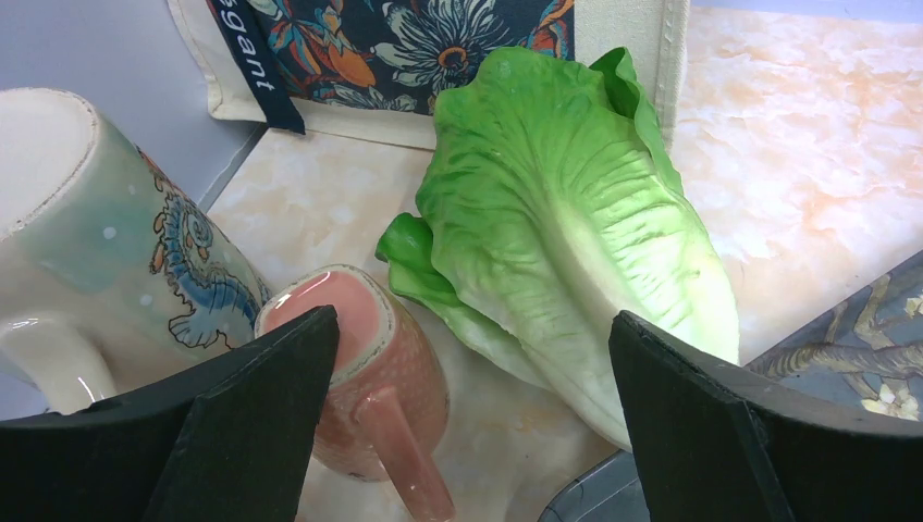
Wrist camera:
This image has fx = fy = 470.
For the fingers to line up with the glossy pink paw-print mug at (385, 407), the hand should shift 2.5 centimetres to the left.
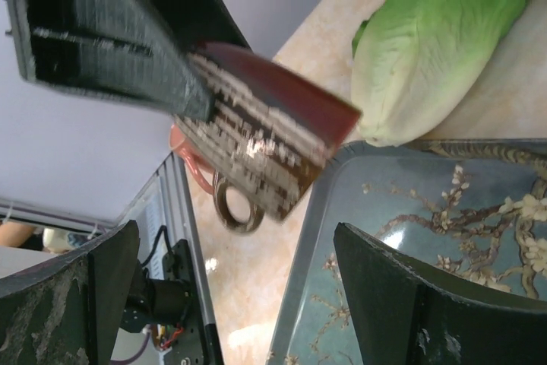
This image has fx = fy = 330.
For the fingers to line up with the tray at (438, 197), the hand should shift 16.5 centimetres to the right.
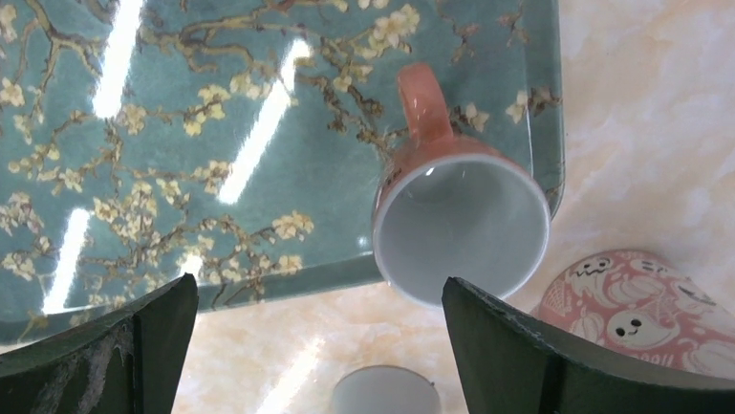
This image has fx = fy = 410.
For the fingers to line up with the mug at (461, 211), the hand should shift 8.0 centimetres to the right.
